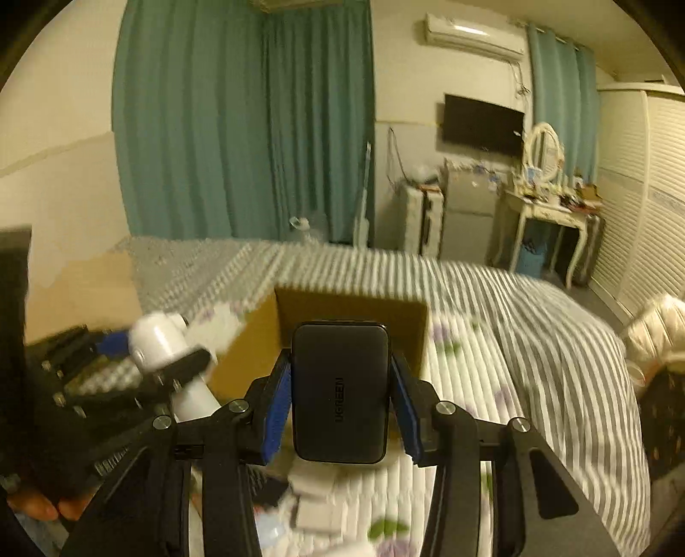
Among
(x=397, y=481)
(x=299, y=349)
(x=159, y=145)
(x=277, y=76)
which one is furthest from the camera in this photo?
(x=277, y=76)

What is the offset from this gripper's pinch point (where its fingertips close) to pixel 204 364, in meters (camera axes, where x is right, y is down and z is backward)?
(-0.090, 0.014, -0.021)

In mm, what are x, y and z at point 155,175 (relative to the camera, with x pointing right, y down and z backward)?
(-894, -539, -953)

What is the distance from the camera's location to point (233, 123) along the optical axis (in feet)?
4.819

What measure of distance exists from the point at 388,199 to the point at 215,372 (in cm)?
217.0

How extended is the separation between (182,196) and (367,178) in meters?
1.513

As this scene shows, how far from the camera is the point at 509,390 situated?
11.62 inches

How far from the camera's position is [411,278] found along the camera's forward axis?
0.554 metres

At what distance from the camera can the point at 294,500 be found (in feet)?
0.758

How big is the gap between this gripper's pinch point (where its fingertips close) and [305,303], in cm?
25.7

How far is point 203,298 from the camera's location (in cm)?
50.8

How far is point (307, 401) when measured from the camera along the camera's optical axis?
0.102 meters

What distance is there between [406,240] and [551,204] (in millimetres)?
1279

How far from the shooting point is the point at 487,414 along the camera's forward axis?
279 millimetres

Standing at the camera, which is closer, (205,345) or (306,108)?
(205,345)

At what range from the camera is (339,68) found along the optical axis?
169.8 centimetres

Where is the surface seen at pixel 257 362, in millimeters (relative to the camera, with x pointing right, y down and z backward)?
(-118, 105, -347)

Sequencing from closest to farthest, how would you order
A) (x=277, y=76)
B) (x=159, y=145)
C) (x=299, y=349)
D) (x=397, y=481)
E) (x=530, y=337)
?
(x=299, y=349), (x=397, y=481), (x=530, y=337), (x=159, y=145), (x=277, y=76)

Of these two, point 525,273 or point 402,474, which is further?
point 525,273

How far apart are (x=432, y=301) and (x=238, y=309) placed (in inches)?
14.95

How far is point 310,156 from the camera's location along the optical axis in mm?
2140

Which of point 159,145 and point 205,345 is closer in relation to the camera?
point 205,345

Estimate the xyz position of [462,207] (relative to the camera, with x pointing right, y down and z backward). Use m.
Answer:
(0.886, -0.592, -1.739)

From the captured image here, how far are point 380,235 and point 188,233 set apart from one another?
5.315 feet

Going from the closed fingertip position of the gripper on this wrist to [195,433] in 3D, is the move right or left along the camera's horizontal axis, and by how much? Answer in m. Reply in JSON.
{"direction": "left", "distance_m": 0.045}

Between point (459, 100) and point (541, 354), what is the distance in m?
2.141

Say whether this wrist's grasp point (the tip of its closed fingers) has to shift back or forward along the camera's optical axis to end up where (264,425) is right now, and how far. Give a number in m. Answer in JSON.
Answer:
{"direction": "back", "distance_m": 0.063}
